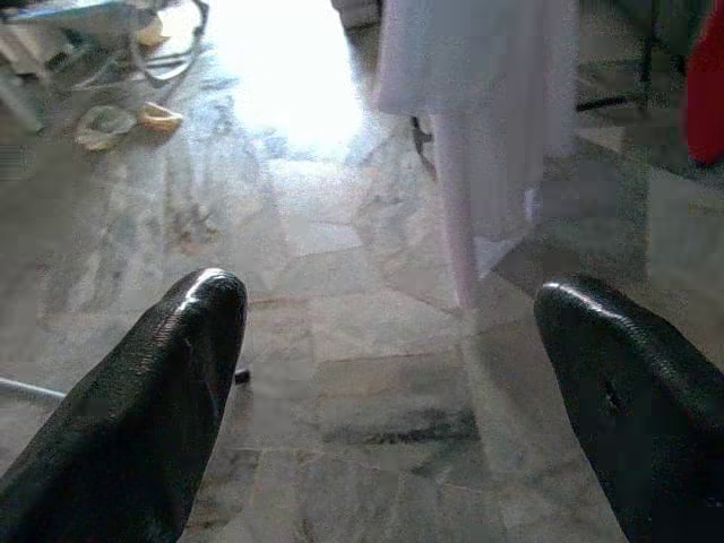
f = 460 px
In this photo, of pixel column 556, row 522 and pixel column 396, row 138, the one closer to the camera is pixel column 556, row 522.
